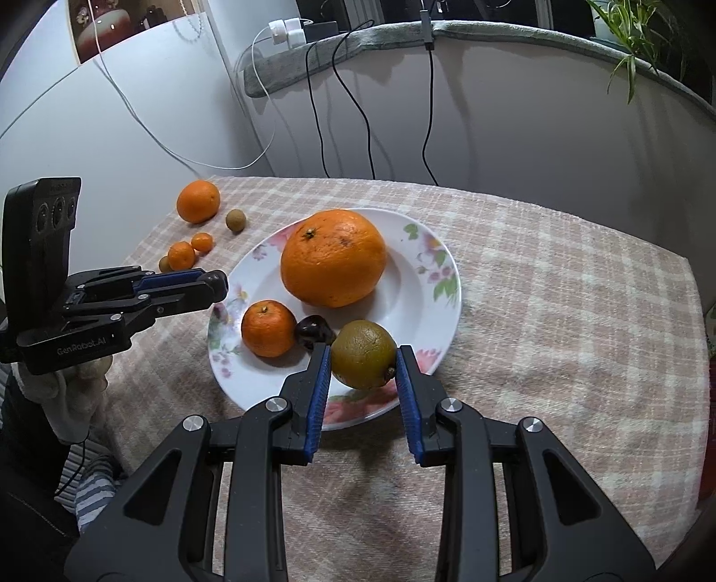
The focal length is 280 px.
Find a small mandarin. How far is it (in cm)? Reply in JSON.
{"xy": [267, 328], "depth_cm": 16.5}
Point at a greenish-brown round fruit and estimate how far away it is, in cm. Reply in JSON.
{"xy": [364, 354], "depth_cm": 11.4}
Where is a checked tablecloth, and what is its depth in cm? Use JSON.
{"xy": [560, 286], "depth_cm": 17.5}
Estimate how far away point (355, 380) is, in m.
0.12
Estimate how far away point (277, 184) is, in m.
0.37
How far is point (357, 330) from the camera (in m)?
0.12
